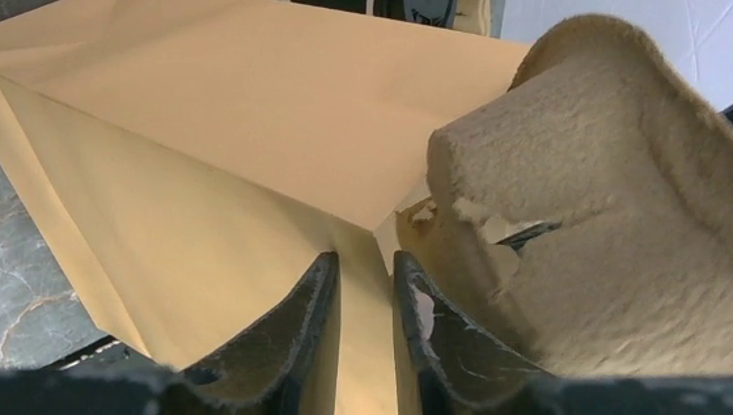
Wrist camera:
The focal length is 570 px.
From where the picture was taken, the carrier at (618, 198) is about 119 millimetres away.
The depth of pixel (481, 89) is 183 millimetres.
The picture puts pixel (7, 219) at a depth of 327 millimetres.
The distance between the lens and pixel (549, 176) is 125 millimetres.
Of the two, pixel (377, 43) and pixel (305, 229), the farther is pixel (377, 43).
